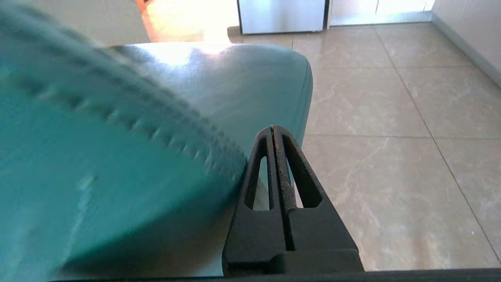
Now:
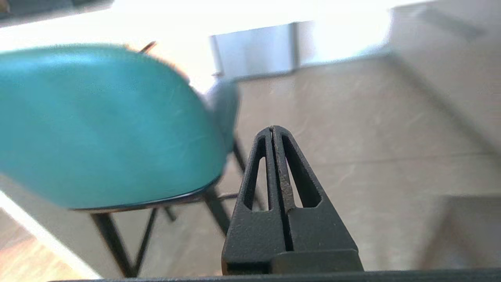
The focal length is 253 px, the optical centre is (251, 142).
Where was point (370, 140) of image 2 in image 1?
[407, 114]
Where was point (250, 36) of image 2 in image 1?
out of view
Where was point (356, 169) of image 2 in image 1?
[390, 144]
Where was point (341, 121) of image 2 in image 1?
[374, 90]
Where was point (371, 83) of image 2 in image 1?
[410, 51]
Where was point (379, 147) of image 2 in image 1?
[417, 122]
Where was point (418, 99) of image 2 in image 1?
[464, 74]
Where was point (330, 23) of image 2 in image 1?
out of view
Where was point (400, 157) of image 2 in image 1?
[440, 135]
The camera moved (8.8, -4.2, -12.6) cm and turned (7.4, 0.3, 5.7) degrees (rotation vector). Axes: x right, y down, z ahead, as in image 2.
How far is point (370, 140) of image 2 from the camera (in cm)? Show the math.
Match in image 1: (407, 114)
Lens distortion: small
Without the rotation = (407, 114) rotated by (-7.4, -0.3, -5.7) degrees = (402, 132)
Shift in x = 402 − 370 = 32 px
Pixels from centre = 402 − 251 = 151 px
Depth = (focal length × move right − pixels from centre × move ahead) / shift = (253 × 8.8 − 151 × (-12.6)) / 32 = (2226.4 − (-1902.6)) / 32 = 4129 / 32 = 129.0 cm
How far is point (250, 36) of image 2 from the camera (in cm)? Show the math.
Match in image 1: out of view, so can't triangulate
Estimated depth ≈ 186.5 cm
